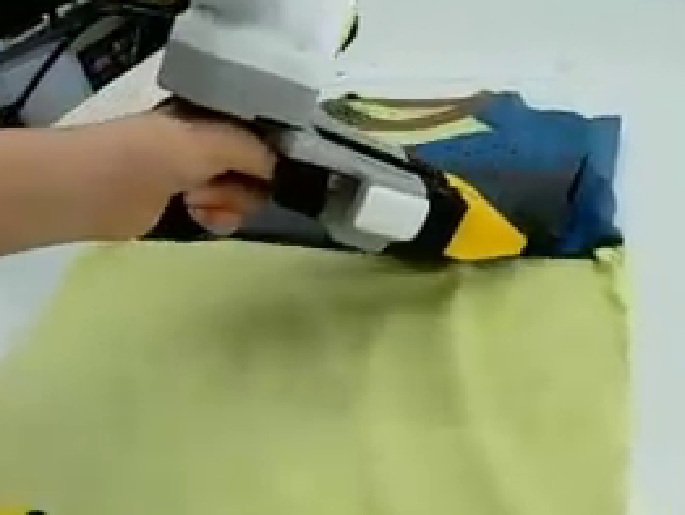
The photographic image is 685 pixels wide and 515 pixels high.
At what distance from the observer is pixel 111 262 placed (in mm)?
373

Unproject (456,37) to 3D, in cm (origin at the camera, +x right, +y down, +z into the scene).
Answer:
(13.1, -25.5, 59.3)

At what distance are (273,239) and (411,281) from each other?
0.102 meters

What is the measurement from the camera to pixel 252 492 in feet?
0.678

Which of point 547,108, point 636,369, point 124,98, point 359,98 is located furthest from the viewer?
point 124,98

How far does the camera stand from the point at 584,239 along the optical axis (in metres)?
0.266

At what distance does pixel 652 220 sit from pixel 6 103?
8.673ft

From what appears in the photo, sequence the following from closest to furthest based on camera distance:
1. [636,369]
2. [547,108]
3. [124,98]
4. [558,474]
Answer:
[558,474]
[636,369]
[547,108]
[124,98]

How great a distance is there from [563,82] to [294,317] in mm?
327

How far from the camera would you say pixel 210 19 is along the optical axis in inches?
7.43

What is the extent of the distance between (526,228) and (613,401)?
11.2 centimetres

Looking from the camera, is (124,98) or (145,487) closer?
(145,487)

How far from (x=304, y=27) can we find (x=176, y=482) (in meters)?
0.193

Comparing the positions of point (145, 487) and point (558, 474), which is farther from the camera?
point (145, 487)

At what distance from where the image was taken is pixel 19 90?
6.838ft

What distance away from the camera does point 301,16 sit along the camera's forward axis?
19.0 centimetres

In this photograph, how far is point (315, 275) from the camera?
0.306 meters

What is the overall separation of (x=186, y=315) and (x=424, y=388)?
14.8cm

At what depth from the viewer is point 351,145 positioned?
0.801 ft

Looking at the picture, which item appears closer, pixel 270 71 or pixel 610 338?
pixel 270 71

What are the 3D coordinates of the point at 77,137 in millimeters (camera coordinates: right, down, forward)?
(-105, -48, 196)

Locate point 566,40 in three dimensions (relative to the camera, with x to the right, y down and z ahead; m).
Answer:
(0.239, -0.234, 0.526)

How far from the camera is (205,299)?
0.313m
